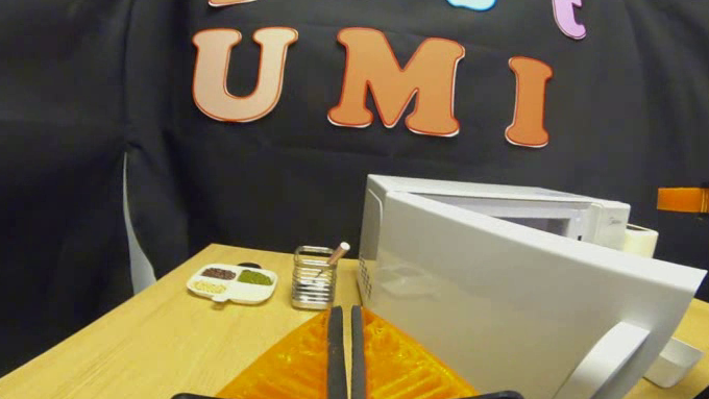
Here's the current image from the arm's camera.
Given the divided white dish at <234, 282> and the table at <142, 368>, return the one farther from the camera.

It's the divided white dish.

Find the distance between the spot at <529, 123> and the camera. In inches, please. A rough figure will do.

Approximately 35 inches.

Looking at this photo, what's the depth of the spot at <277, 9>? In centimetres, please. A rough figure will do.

80 centimetres from the camera.

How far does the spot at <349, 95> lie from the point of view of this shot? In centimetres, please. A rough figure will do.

Its depth is about 86 centimetres.

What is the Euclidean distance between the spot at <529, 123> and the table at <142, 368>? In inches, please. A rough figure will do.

Looks like 43 inches.

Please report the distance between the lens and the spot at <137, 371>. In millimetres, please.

That's 277 millimetres.

